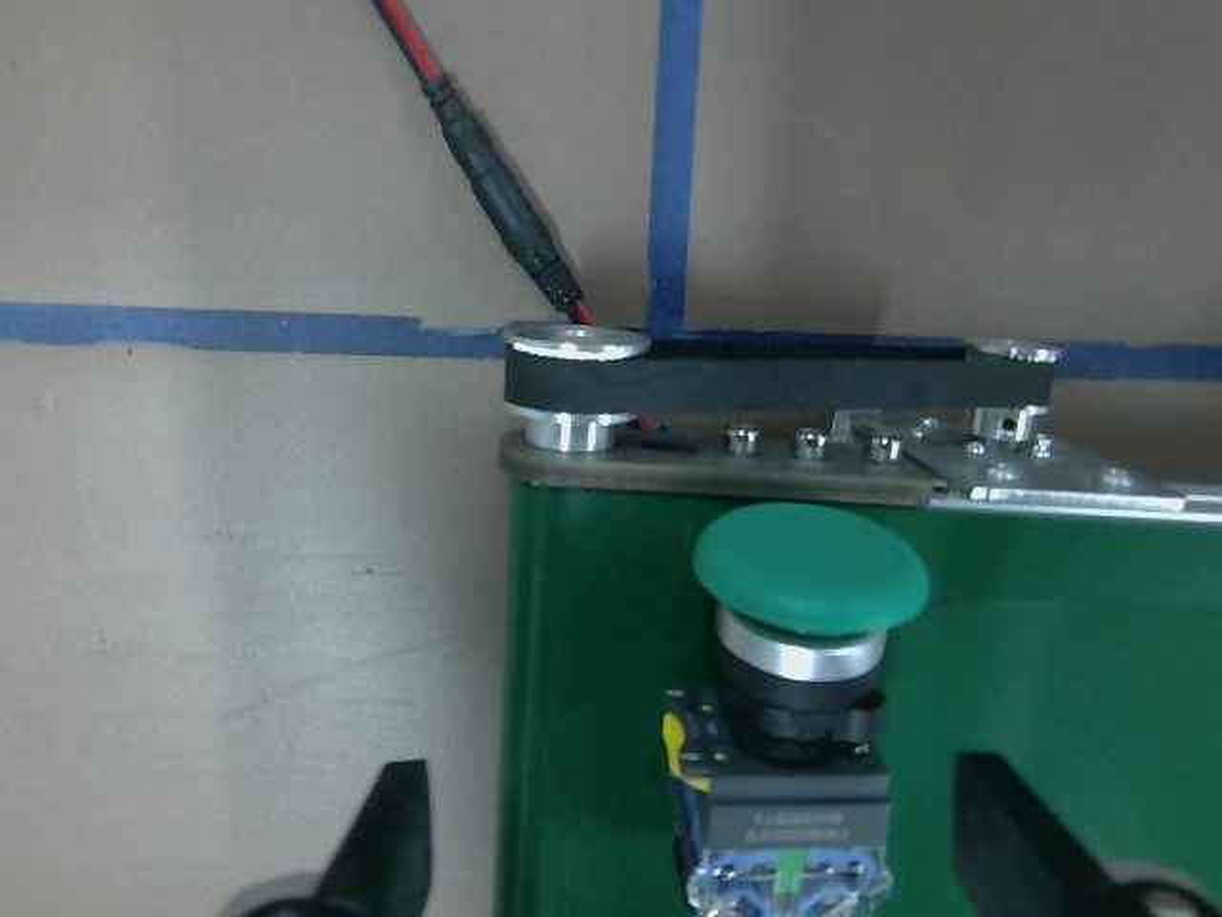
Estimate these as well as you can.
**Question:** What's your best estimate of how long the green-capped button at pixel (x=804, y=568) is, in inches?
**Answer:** It's about 1.6 inches long.

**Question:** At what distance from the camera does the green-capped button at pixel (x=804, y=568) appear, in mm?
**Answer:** It's roughly 153 millimetres from the lens.

